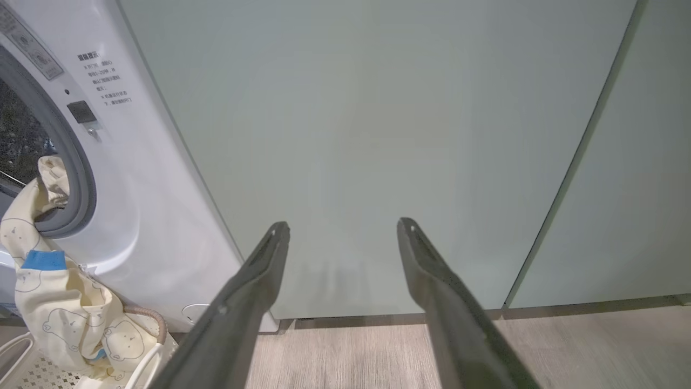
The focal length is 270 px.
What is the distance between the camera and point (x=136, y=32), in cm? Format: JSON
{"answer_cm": 20.1}
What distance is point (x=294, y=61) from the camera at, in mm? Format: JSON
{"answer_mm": 218}
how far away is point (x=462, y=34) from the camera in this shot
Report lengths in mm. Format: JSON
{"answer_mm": 208}
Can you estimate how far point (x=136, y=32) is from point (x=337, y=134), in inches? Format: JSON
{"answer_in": 7.3}
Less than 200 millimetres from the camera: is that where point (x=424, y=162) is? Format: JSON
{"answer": false}
